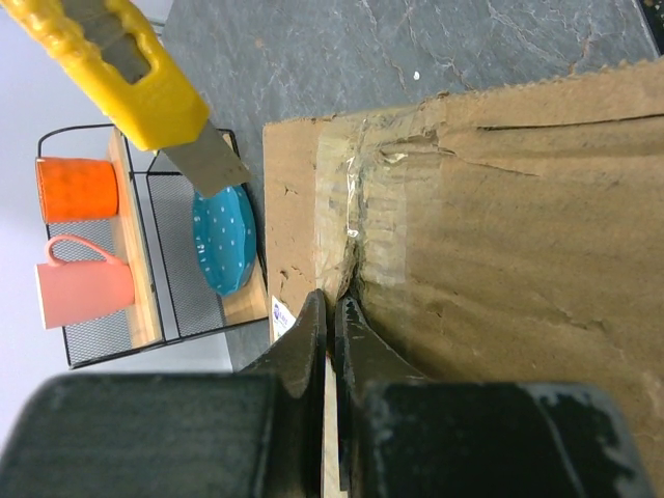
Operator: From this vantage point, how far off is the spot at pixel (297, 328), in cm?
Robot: 10.7 cm
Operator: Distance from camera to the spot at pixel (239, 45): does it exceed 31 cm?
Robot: yes
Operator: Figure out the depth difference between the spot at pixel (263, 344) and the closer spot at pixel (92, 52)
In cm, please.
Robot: 55.4 cm
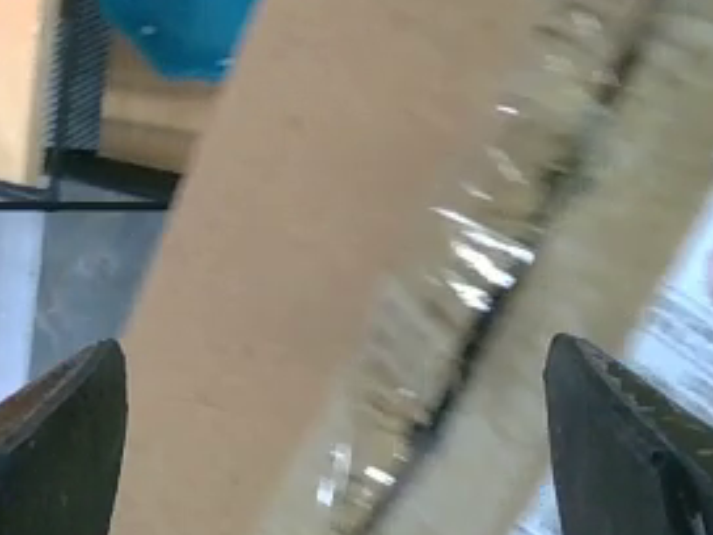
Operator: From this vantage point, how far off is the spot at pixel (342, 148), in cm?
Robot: 24.3 cm
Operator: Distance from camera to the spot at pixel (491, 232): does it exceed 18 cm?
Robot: yes
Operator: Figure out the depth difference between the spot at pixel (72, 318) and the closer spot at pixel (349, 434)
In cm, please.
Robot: 35.0 cm
